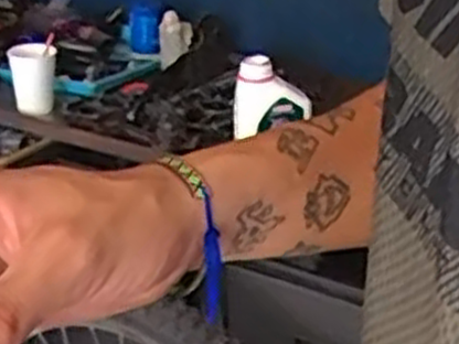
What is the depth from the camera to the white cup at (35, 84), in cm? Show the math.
Opposite edges: (31, 42), (31, 115)
True span across the line of sight ≈ 11.2 cm
Span in the image = 115 - 42 = 73 px
Focal length ≈ 870 px
Depth = focal length · true span / span in the image = 870 · 11.2 / 73 = 133.5 cm
